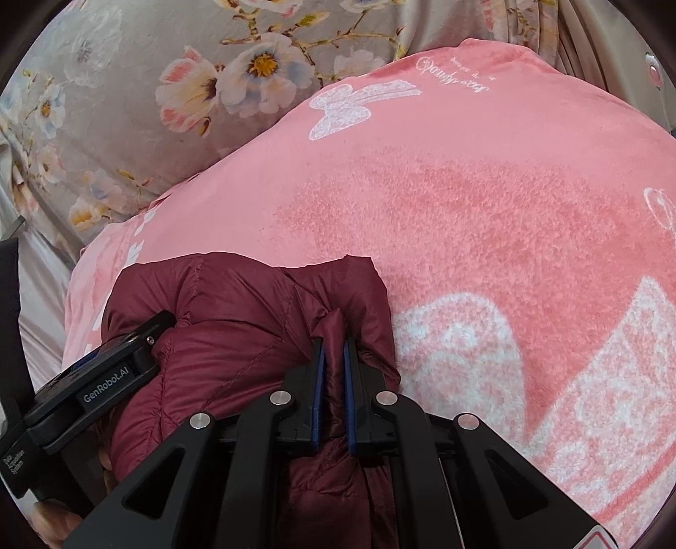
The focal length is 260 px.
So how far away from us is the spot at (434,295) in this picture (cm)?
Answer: 13.0
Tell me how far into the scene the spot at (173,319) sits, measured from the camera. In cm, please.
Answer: 14.0
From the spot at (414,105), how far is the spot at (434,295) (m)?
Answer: 0.332
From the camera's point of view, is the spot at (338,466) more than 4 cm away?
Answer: Yes.
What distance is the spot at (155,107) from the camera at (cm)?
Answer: 38.5
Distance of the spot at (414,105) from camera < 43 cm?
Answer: Yes.
